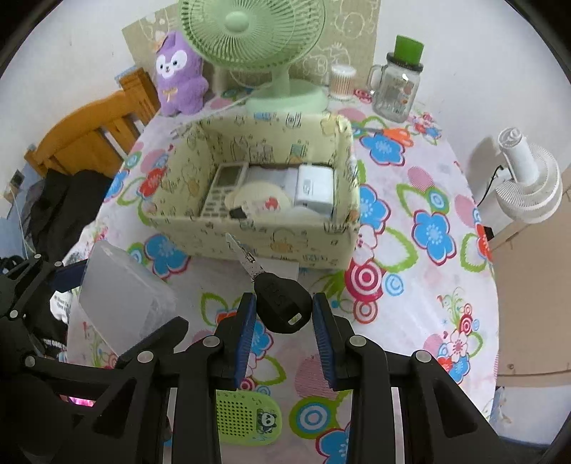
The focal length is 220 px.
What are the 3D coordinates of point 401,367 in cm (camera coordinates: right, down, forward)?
(4.4, 4.6, 6.4)

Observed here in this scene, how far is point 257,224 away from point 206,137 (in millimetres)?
175

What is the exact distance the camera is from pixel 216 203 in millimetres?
260

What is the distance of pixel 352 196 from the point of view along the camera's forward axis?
173mm

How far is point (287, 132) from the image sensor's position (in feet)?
0.792

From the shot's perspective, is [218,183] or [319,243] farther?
[218,183]

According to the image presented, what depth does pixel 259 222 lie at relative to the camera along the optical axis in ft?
0.541

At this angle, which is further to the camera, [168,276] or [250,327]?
[168,276]

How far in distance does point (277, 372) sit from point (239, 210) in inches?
7.24

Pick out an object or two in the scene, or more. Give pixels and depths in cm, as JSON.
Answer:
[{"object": "yellow storage box", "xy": [257, 228], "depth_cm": 16.7}, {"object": "black-headed key", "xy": [278, 299], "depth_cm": 11.9}]

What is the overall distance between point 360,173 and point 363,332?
8.68 inches

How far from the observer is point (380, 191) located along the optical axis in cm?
28.7

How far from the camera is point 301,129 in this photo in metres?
0.235

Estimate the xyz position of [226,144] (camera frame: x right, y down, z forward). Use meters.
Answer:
(-0.076, -0.133, 0.265)

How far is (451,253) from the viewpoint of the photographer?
0.241 metres

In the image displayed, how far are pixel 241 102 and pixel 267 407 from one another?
538mm

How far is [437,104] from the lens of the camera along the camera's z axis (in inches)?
15.61

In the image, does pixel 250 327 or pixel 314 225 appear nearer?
pixel 250 327
